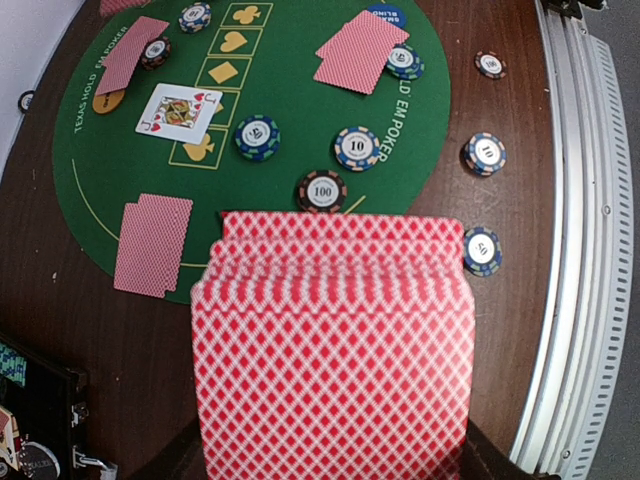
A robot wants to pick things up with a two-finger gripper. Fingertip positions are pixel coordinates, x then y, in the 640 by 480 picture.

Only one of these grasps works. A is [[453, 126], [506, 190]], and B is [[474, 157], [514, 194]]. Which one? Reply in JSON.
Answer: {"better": "A", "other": "finger_hits_object"}

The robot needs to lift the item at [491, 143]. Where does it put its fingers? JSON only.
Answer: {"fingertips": [[462, 132], [504, 179]]}

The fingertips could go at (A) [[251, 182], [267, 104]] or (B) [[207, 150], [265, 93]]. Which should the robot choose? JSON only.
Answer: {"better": "A", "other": "misses"}

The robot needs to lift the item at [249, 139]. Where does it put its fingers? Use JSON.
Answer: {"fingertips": [[229, 158], [288, 126]]}

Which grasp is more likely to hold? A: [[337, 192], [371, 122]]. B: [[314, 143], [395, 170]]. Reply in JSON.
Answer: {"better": "B", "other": "blocked"}

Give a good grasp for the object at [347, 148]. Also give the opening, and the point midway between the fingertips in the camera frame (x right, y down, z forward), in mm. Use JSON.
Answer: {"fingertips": [[323, 146], [389, 156]], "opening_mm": 62, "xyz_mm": [25, -91, 299]}

